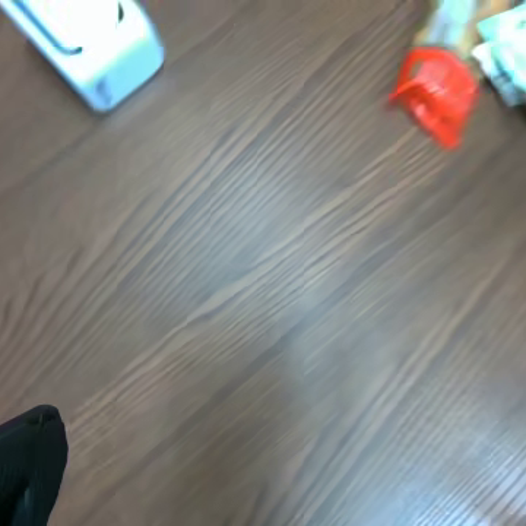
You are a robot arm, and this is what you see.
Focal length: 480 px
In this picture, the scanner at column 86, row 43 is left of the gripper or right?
left
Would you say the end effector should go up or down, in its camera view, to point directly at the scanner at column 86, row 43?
up
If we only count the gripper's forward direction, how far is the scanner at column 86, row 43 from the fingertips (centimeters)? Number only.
38.6
